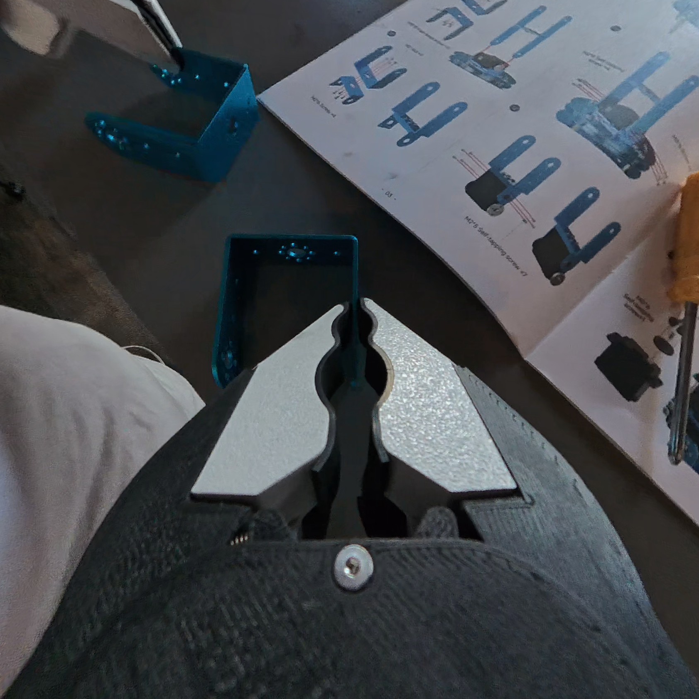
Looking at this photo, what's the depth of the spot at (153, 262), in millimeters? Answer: approximately 168 mm
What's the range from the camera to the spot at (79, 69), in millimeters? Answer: approximately 197 mm
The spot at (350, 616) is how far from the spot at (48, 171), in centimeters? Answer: approximately 24.8 cm
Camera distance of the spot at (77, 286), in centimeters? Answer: approximately 142.3 cm
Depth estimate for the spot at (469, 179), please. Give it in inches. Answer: approximately 6.3 in
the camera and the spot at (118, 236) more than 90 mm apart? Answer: yes
